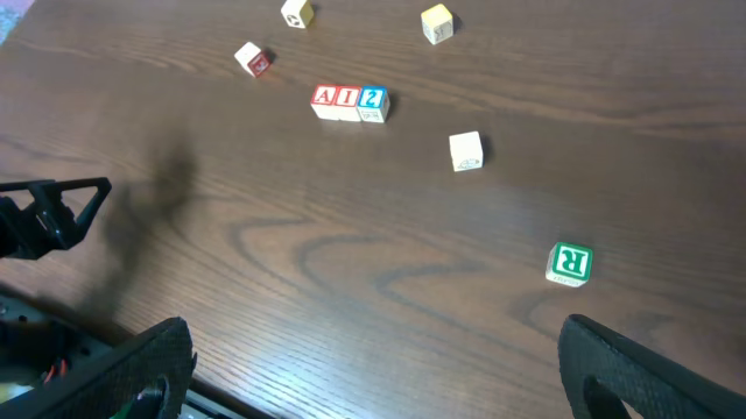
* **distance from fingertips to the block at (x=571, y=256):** 30 centimetres.
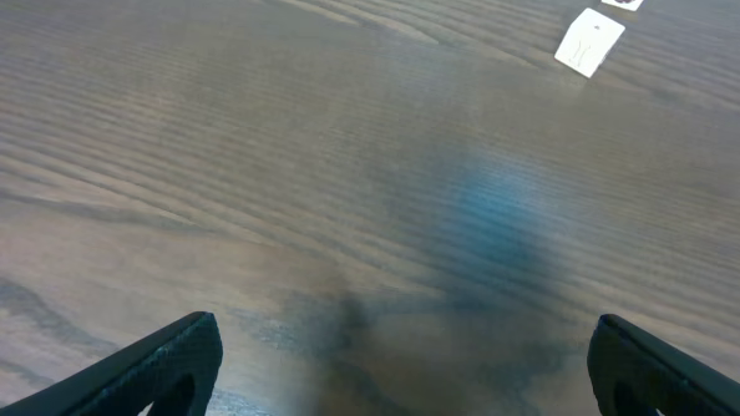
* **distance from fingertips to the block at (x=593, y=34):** 26 centimetres.
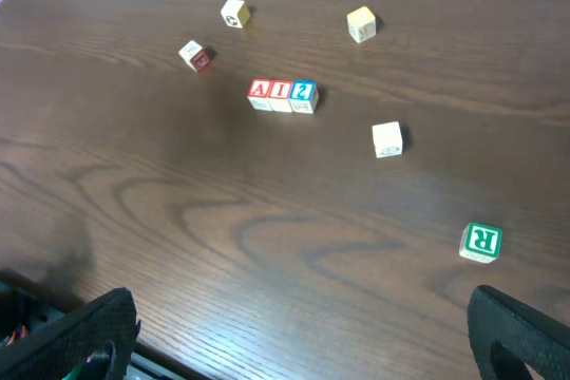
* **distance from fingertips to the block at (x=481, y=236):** 30 centimetres.
